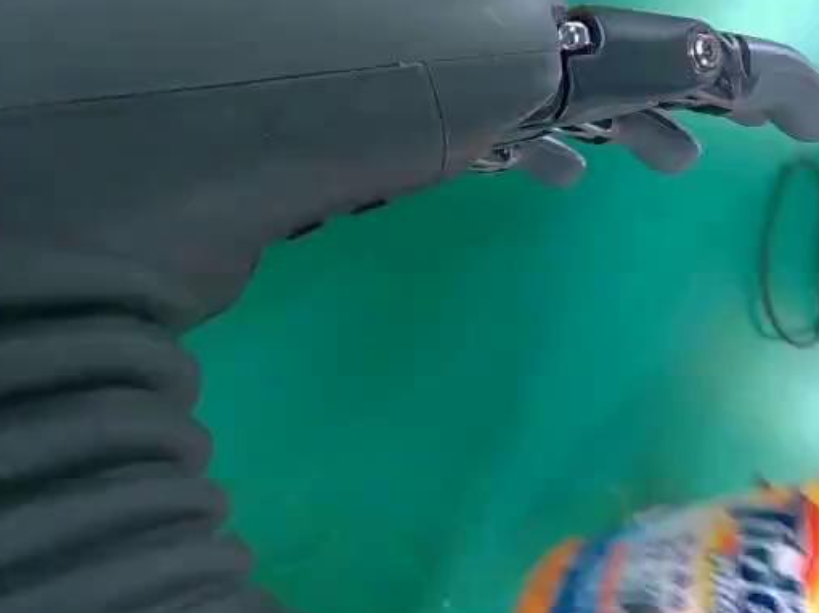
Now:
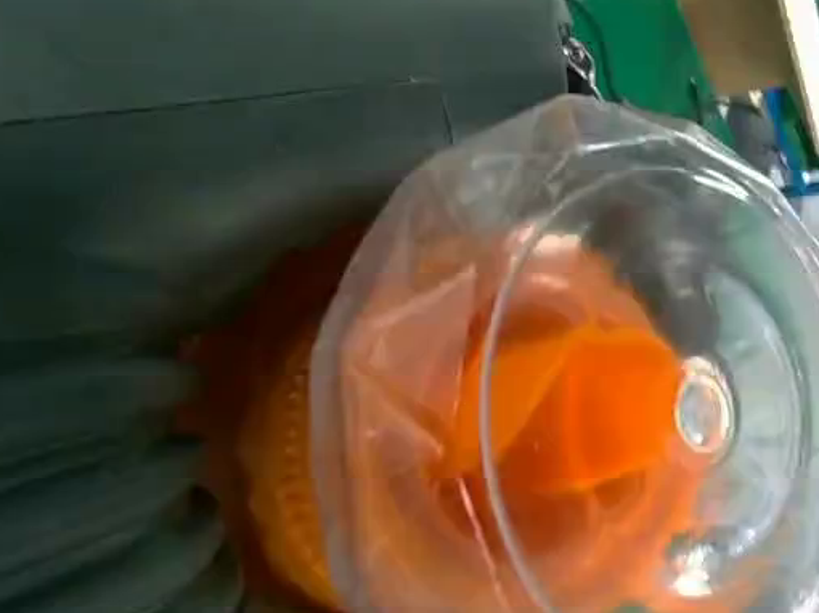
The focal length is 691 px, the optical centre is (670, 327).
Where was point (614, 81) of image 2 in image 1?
out of view
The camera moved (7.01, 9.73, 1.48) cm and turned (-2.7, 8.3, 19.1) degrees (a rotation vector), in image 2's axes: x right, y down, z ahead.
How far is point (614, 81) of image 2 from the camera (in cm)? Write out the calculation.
In image 1: out of view, so can't triangulate
Depth ≈ 69.1 cm
